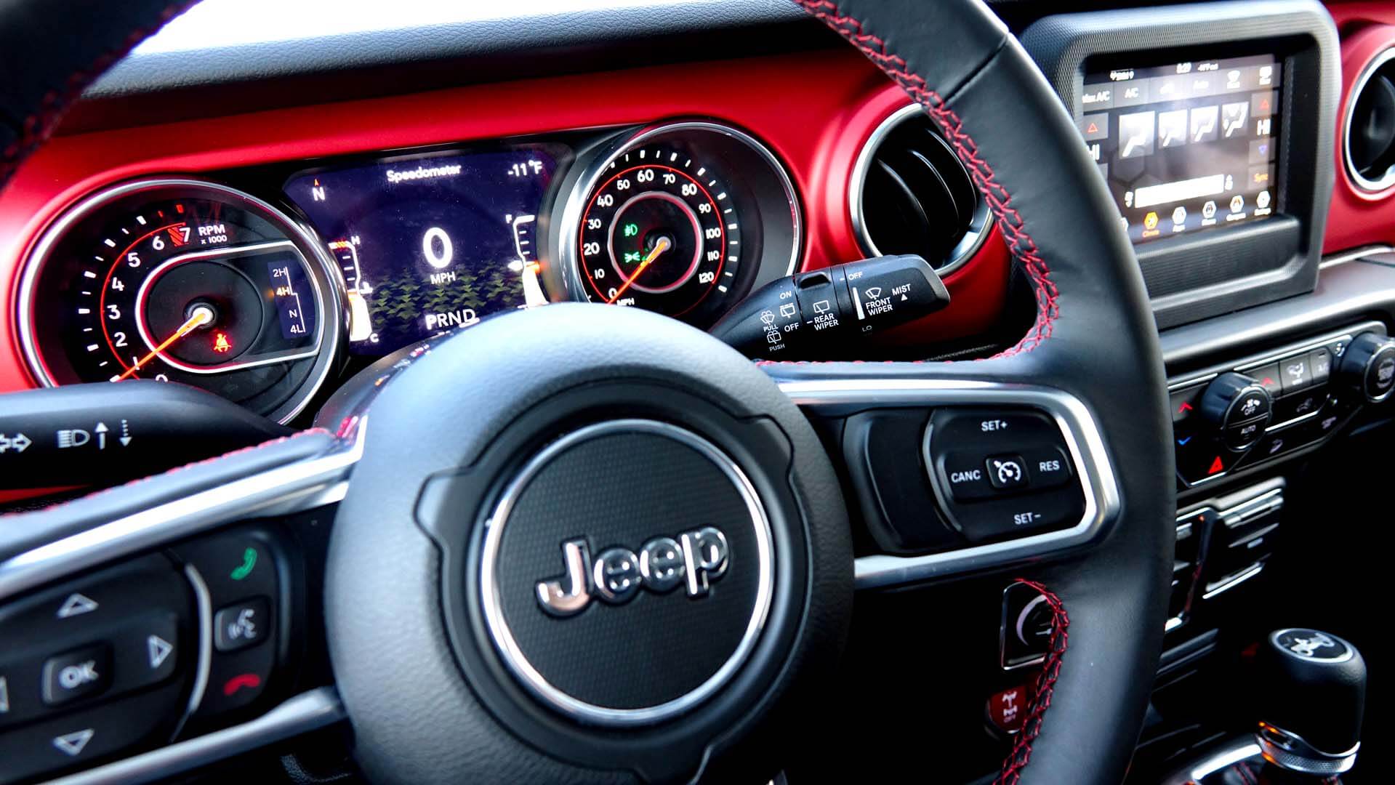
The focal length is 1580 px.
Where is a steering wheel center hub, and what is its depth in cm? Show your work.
Pixel: (628, 570)
Opposite edges: (569, 716), (684, 428)
Span in pixels = sqrt((684 - 569)^2 + (716 - 428)^2) = 310 px
Real span ≈ 8.9 cm
Depth = focal length * real span / span in pixels = 1580 * 8.9 / 310 = 45.4 cm
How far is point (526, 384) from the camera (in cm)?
46.0
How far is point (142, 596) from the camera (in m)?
0.447
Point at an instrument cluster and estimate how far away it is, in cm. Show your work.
Pixel: (396, 254)
Opposite edges: (17, 315), (792, 198)
Span in pixels = sqrt((792 - 17)^2 + (315 - 198)^2) = 784 px
Real span ≈ 33.0 cm
Depth = focal length * real span / span in pixels = 1580 * 33.0 / 784 = 66.5 cm
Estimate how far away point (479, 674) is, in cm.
44.1
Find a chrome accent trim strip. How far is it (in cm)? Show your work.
Pixel: (981, 396)
Opposite edges: (780, 388), (1118, 505)
Span in pixels = sqrt((1118 - 780)^2 + (505 - 388)^2) = 358 px
Real span ≈ 11.6 cm
Depth = focal length * real span / span in pixels = 1580 * 11.6 / 358 = 51.2 cm
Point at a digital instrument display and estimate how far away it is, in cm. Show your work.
Pixel: (430, 238)
Opposite edges: (335, 259), (536, 215)
Span in pixels = sqrt((536 - 335)^2 + (259 - 215)^2) = 206 px
Real span ≈ 8.8 cm
Depth = focal length * real span / span in pixels = 1580 * 8.8 / 206 = 67.5 cm
